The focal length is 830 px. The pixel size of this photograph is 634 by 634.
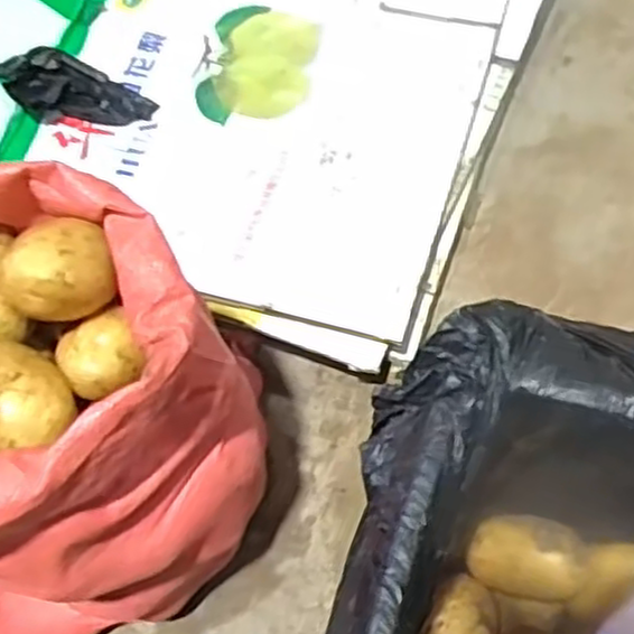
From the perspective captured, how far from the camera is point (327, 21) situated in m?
1.062

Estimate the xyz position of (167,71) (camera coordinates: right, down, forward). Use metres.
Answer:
(-0.171, -0.282, 1.028)

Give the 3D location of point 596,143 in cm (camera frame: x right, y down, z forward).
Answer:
(34.7, -21.3, 103.9)

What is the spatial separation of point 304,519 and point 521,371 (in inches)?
16.33

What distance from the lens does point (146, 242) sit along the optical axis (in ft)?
1.949

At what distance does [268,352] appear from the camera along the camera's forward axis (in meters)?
0.932

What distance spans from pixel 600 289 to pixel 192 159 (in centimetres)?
48.5

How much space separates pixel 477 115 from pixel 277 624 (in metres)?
0.615

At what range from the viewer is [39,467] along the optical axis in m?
0.524

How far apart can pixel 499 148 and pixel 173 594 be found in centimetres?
65.0

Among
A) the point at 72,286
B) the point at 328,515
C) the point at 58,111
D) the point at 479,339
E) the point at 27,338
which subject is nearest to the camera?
the point at 479,339

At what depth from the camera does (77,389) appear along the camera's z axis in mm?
606

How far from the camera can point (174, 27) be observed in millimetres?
1059

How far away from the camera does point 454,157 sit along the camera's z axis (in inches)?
37.33

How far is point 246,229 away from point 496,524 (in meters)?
0.433

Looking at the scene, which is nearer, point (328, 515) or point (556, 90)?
point (328, 515)

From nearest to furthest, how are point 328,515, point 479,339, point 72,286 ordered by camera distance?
1. point 479,339
2. point 72,286
3. point 328,515

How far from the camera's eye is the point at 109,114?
0.987 meters

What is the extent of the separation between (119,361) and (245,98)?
19.02 inches

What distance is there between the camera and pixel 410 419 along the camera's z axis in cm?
53.6

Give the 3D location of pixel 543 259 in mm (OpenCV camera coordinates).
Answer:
(266, -67, 969)

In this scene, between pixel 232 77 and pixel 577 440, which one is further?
pixel 232 77

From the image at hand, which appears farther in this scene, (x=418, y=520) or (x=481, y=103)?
(x=481, y=103)
